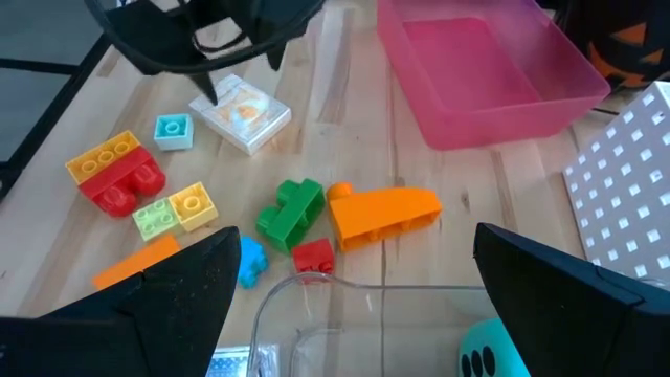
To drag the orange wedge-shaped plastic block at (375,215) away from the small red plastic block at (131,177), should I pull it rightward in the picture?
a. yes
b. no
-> a.
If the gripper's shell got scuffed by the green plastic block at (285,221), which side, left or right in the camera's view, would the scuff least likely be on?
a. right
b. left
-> a.
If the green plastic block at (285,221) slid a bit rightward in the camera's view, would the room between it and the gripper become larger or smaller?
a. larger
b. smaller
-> b.
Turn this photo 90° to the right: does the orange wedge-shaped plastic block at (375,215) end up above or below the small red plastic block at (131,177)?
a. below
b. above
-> a.
